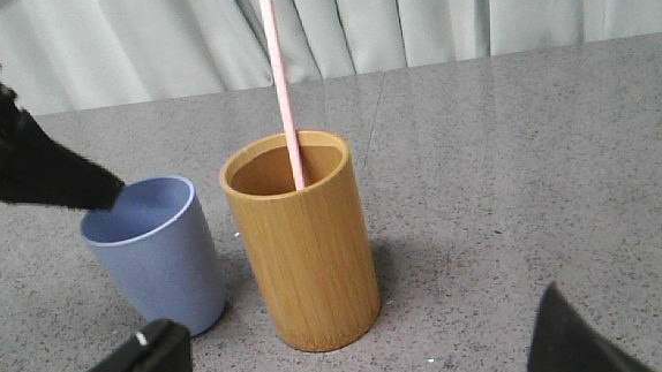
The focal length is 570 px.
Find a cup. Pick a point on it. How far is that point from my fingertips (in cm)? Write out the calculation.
Where the fingertips would meet: pixel (360, 356), depth ~ 11.7 cm
Cup: pixel (153, 243), depth ~ 35.9 cm
Ahead = object depth - fingertip depth = 35.9 - 11.7 = 24.2 cm
Right of the fingertips ~ -12.4 cm
Down from the fingertips ~ -0.5 cm
Distance = sqrt(ahead**2 + right**2 + down**2) = sqrt(24.2**2 + (-12.4)**2 + (-0.5)**2) = 27.2 cm
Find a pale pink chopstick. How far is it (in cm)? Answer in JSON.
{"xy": [265, 1], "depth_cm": 36.2}
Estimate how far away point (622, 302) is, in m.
0.37
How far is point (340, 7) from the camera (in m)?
0.74
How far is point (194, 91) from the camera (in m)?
0.83
